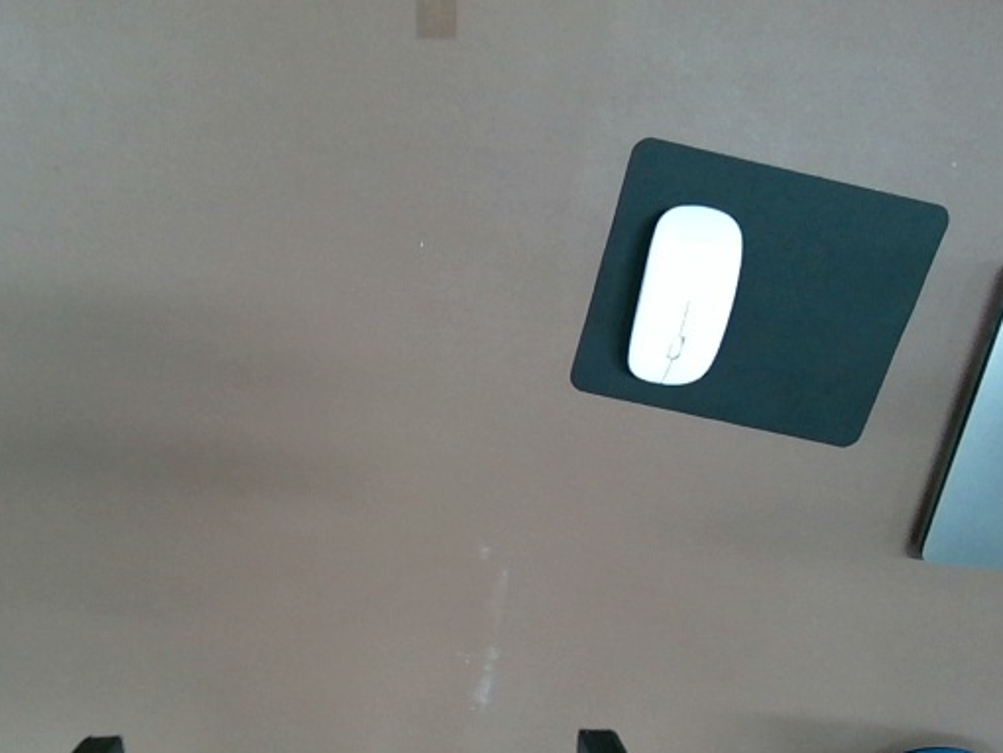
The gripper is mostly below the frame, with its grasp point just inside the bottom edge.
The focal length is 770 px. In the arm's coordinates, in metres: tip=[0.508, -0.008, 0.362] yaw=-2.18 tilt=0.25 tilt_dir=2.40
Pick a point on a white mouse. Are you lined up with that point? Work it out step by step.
White mouse: pixel (697, 244)
Where the gripper would land: (404, 368)
Offset right in the image ≈ 0.182 m
Offset up in the image ≈ 0.078 m
Image right, in the arm's axes = (cos(yaw), sin(yaw)) = (cos(-2.18), sin(-2.18)) = (-0.572, -0.820)
Image up, in the arm's axes = (-sin(yaw), cos(yaw)) = (0.820, -0.572)
Move = offset right × image right + offset up × image up = 0.182 × (-0.572, -0.820) + 0.078 × (0.820, -0.572) = (-0.040, -0.194) m
Goal = tip + move = (0.508, -0.008) + (-0.040, -0.194) = (0.468, -0.202) m
Distance to move = √((-0.040)² + (-0.194)²) = 0.198 m
Lined up (within 0.02 m)? 0.198 ≥ 0.02, so no
